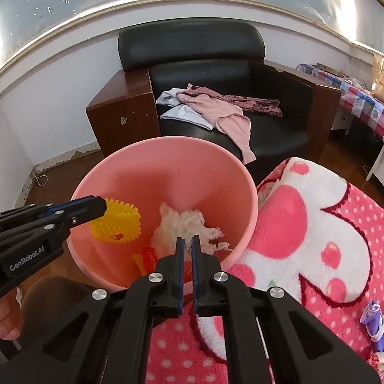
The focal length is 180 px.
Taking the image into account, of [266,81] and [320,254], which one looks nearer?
[320,254]

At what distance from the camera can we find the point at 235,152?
1.789 feet

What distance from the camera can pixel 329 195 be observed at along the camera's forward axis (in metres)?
0.20

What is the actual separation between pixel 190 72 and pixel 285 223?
0.87 m

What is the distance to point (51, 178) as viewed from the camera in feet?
3.65

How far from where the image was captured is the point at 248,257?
16.0 centimetres

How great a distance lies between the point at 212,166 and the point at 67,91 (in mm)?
1224

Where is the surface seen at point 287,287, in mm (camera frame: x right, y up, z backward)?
(95, -93, -144)

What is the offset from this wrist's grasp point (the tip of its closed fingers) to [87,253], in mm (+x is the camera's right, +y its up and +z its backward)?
(-116, -31, -46)

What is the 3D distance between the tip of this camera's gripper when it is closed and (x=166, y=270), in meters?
0.04

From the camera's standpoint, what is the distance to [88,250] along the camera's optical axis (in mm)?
181

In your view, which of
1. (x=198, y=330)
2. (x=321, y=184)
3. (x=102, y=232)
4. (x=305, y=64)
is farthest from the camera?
(x=305, y=64)

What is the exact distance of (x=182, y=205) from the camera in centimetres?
35.8

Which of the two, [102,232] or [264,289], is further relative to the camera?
[102,232]

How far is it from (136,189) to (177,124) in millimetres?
397

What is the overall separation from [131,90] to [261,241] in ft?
1.56

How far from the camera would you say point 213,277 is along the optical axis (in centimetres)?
7.9

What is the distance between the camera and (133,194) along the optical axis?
304 millimetres

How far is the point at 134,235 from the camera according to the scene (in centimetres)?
19.1

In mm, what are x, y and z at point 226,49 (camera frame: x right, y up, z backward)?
(190, 769, -748)

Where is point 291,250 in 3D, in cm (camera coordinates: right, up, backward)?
(10.7, -6.2, -16.7)

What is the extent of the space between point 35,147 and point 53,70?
2.182 ft

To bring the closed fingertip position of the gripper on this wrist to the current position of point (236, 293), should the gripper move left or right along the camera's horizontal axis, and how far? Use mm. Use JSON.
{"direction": "right", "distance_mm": 22}

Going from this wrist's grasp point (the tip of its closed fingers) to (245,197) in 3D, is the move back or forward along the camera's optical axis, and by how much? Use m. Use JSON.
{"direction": "forward", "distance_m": 0.071}

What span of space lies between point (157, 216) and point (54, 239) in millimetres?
280

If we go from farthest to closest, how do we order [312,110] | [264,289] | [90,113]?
[312,110] > [90,113] > [264,289]

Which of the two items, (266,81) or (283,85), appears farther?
(266,81)
